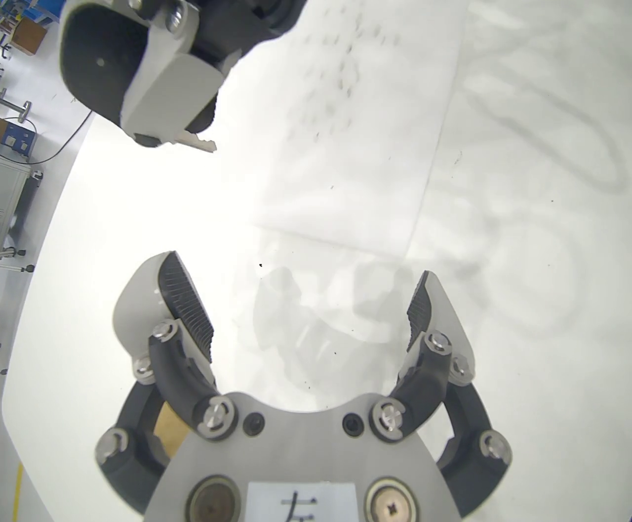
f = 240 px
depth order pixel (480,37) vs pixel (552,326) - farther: pixel (480,37)
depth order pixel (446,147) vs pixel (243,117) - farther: pixel (243,117)
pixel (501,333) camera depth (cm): 12.3
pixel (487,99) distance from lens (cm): 13.5
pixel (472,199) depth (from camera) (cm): 13.3
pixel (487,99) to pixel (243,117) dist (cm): 17.8
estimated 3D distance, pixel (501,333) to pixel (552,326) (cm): 2.6
